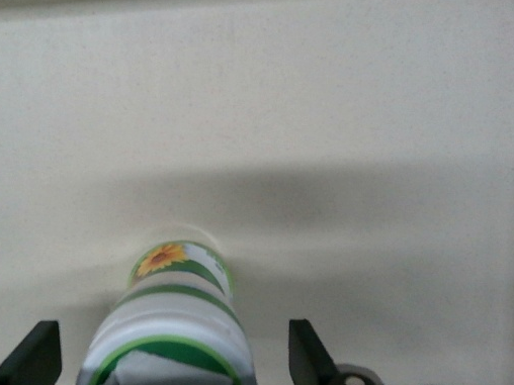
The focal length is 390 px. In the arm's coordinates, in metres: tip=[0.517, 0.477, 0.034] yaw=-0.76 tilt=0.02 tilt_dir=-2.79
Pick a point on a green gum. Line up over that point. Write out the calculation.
Green gum: at (171, 361)
Spot straight below the gripper: (176, 323)
Error right in the picture ≈ 0.002 m
Error up in the picture ≈ 0.011 m (measured parallel to the ground, though from here the point appears below the landing spot)
Picture right, in the arm's axes = (cos(yaw), sin(yaw)) = (cos(-0.76), sin(-0.76)) = (0.725, -0.689)
Picture up, in the arm's axes = (-sin(yaw), cos(yaw)) = (0.689, 0.725)
Move = error right × picture right + error up × picture up = 0.002 × (0.725, -0.689) + 0.011 × (0.689, 0.725) = (0.009, 0.007) m
Target = tip + move = (0.517, 0.477) + (0.009, 0.007) = (0.526, 0.484) m
Length of the move = √(0.009² + 0.007²) = 0.011 m
Lined up before moving (within 0.02 m)? 0.011 < 0.02, so yes
